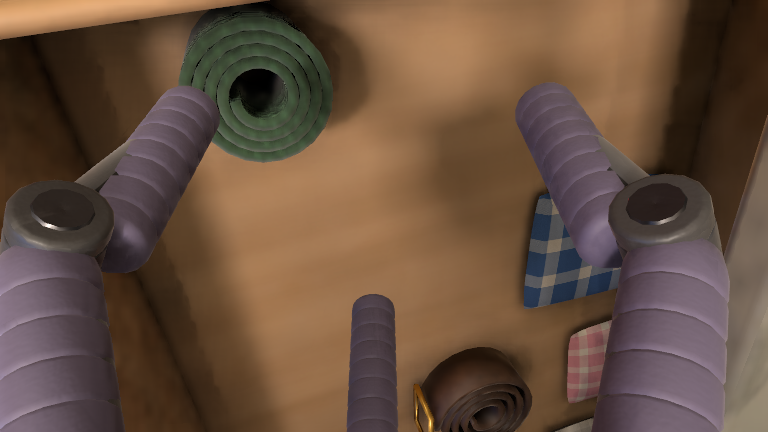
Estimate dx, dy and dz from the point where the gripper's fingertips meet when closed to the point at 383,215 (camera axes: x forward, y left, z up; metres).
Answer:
(0.175, -0.003, -0.003)

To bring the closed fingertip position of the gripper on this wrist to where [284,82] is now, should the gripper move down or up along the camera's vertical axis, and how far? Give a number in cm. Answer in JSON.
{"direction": "up", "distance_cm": 4.8}

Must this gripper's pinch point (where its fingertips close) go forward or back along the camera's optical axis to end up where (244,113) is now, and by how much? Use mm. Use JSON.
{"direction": "forward", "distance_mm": 63}

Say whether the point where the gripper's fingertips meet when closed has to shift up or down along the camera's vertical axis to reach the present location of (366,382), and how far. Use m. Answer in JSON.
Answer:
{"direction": "down", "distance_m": 0.049}

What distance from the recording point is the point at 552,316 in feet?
1.30

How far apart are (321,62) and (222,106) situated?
0.04 meters

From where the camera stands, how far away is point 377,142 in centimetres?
28.1

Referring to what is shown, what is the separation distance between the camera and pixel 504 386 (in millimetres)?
366

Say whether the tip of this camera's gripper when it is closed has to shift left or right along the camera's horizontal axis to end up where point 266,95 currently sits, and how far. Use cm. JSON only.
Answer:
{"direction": "left", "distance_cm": 4.9}

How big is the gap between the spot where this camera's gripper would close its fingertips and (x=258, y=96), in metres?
0.12

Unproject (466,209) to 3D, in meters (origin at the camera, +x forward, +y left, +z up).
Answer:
(0.321, -0.053, 0.004)

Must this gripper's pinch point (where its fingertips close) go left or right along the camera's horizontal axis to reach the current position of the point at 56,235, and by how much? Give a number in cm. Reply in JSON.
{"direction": "left", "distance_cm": 4.3}

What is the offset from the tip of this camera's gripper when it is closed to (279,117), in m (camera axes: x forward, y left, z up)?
(0.067, 0.037, 0.035)

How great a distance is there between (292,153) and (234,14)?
2.21 inches

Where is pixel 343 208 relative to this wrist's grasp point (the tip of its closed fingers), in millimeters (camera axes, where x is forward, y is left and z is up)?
(165, 20, 1)

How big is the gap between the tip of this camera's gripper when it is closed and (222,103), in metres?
0.09

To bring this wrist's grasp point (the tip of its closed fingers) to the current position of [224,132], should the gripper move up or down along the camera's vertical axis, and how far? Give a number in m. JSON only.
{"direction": "up", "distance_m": 0.029}

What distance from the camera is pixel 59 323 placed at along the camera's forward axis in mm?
64

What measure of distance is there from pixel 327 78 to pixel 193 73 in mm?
53

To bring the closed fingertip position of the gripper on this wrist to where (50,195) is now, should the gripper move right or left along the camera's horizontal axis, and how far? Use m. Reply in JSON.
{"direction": "left", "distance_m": 0.046}
